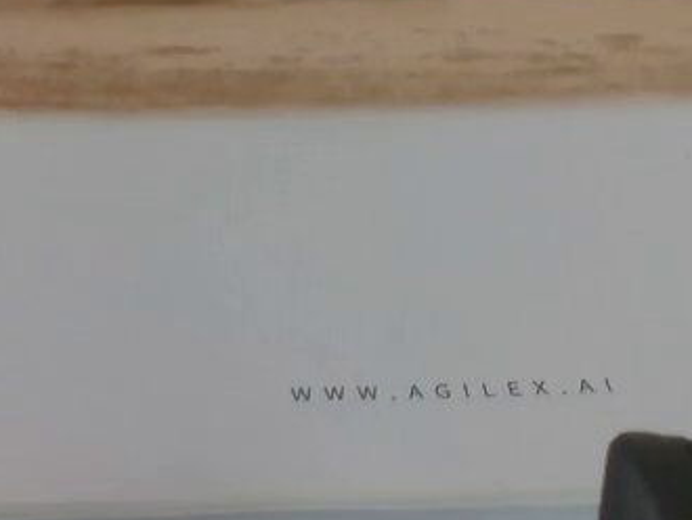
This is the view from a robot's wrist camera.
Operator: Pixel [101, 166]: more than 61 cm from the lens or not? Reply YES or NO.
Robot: NO.
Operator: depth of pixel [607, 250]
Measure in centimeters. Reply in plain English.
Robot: Seen from the camera, pixel [607, 250] lies at a depth of 24.6 cm.
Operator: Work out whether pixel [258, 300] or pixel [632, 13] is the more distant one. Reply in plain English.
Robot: Of pixel [258, 300] and pixel [632, 13], the more remote from the camera is pixel [632, 13].
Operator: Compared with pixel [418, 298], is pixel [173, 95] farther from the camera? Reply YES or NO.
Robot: YES.
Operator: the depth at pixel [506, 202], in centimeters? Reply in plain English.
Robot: Measured from the camera, pixel [506, 202] is 25.6 cm away.
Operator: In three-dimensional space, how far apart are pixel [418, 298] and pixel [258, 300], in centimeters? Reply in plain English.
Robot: The estimated distance from pixel [258, 300] to pixel [418, 298] is 2.9 cm.
